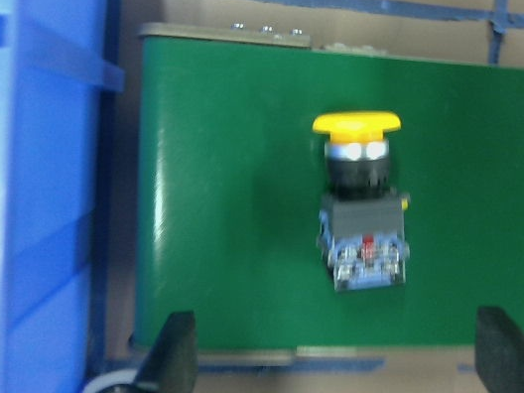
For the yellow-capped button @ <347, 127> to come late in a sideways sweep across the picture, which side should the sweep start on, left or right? left
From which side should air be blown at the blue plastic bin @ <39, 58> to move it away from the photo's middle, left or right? right
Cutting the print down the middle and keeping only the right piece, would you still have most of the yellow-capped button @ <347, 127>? yes
